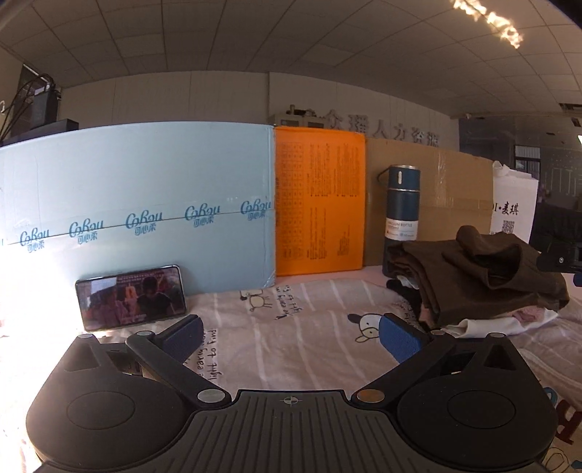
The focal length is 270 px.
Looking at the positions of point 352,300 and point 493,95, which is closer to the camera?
point 352,300

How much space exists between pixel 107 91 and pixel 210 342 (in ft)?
13.884

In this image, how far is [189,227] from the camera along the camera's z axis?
0.357 m

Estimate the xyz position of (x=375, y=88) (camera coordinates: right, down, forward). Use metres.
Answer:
(1.438, -2.795, 3.947)

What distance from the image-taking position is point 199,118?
3.322 m

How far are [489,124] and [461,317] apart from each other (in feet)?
21.557

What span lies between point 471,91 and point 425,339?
16.228 feet

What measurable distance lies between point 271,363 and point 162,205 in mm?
244

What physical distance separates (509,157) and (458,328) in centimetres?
671.7

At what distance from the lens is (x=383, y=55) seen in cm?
266.5

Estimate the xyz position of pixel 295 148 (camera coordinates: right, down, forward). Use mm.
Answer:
(6, -180, 460)

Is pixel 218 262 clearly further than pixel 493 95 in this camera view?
No

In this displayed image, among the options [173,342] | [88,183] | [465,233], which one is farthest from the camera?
[465,233]

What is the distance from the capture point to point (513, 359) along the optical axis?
0.065 m

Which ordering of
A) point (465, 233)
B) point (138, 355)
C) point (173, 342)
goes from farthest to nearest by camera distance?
point (465, 233) > point (173, 342) > point (138, 355)

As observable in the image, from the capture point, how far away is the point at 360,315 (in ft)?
1.035

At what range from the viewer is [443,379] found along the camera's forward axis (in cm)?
6.2

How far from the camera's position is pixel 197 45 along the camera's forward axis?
237.1cm

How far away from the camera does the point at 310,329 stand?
0.289 metres

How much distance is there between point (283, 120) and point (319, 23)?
5.026 ft

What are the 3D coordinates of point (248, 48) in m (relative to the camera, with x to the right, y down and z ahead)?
(-0.536, -2.476, 2.622)

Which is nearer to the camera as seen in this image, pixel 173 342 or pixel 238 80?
pixel 173 342

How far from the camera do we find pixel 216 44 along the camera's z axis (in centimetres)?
242.6
